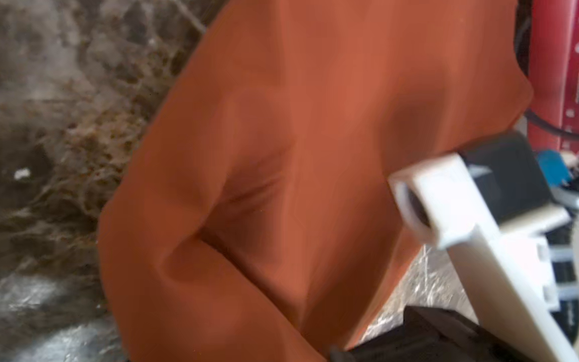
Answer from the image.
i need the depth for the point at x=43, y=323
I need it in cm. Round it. 9 centimetres
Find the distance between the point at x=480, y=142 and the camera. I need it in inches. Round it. 6 inches
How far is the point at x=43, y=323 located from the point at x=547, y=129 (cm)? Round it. 45 centimetres
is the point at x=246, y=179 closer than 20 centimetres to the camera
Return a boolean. True
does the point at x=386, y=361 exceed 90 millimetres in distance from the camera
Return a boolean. True
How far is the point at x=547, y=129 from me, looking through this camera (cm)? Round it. 38 centimetres
